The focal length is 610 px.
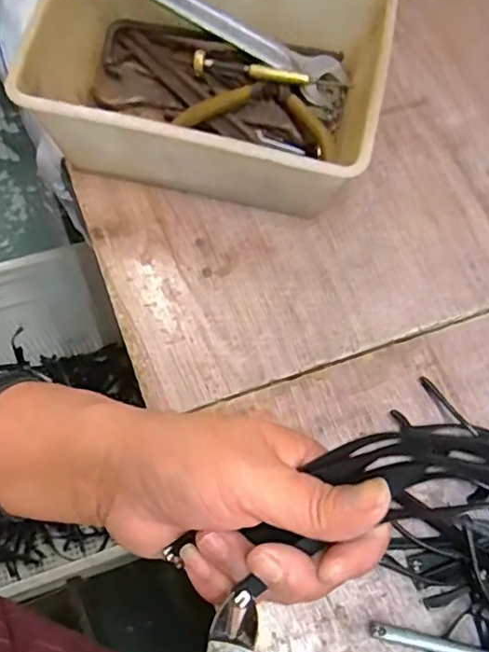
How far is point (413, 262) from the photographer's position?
1.295 ft

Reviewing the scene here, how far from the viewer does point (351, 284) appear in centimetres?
38.9

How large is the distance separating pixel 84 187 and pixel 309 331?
0.574 ft

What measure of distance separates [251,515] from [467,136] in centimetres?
33.7

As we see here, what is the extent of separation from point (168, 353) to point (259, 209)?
0.116m

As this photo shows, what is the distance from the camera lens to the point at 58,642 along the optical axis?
39.3 cm

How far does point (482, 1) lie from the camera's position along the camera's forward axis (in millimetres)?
501

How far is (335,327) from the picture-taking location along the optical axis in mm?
377

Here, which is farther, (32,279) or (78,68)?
(32,279)

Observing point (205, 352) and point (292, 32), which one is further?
point (292, 32)

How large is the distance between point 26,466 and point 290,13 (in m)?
0.337

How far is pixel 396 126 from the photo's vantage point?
0.441 m

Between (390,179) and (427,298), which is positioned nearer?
(427,298)

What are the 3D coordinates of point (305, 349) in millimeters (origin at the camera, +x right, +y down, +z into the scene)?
(37, 15, 370)

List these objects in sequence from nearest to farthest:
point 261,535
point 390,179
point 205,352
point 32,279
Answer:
1. point 261,535
2. point 205,352
3. point 390,179
4. point 32,279

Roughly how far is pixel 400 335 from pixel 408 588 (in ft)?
0.486

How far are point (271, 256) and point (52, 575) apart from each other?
0.505 m

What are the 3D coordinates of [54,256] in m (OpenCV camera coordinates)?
(-0.265, -0.093, 0.881)

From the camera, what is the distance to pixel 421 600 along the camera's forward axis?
308 mm

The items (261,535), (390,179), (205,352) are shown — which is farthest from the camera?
(390,179)

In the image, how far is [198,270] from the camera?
391 millimetres

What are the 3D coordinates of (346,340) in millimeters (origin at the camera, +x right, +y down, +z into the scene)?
(62, 10, 374)

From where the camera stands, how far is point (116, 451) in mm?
225
